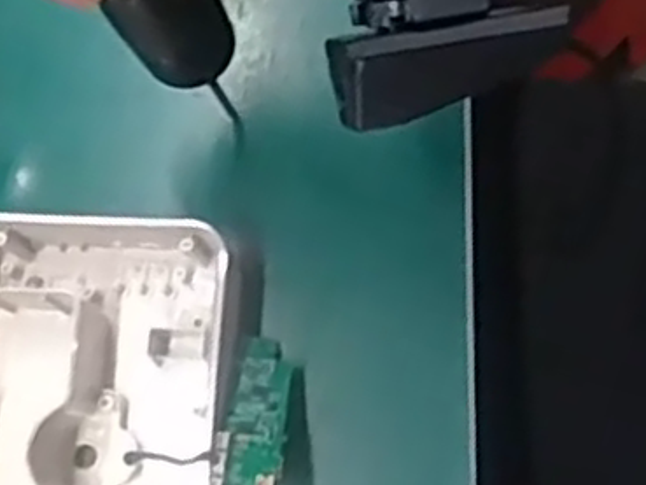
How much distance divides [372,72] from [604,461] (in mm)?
269

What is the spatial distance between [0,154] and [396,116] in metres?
0.194

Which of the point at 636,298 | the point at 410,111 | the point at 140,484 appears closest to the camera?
the point at 410,111

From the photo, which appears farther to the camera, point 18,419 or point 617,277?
point 617,277

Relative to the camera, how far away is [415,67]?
32.0 centimetres

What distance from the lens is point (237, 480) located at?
0.383 m

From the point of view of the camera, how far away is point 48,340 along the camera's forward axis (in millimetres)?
429

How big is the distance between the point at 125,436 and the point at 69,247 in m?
0.076

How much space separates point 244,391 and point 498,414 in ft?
0.512

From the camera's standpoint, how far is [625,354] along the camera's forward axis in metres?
0.503

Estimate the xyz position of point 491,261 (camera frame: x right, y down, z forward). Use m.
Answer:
(0.079, 0.009, 0.513)

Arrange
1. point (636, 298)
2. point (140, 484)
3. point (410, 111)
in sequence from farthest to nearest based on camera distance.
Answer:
point (636, 298) → point (140, 484) → point (410, 111)

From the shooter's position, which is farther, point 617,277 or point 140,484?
point 617,277

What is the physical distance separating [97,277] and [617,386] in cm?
23.9

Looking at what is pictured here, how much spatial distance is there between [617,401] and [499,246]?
0.091 metres

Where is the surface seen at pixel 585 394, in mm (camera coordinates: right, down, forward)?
(123, 72, 508)

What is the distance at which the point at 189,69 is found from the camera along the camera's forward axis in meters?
0.375

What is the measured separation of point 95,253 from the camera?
1.434 feet

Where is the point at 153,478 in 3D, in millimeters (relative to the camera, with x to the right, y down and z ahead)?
(-62, 87, 416)

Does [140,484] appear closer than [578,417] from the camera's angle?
Yes

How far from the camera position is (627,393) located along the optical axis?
1.654 ft

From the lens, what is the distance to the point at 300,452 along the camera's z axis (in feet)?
1.402

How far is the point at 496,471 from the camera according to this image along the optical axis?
1.682ft
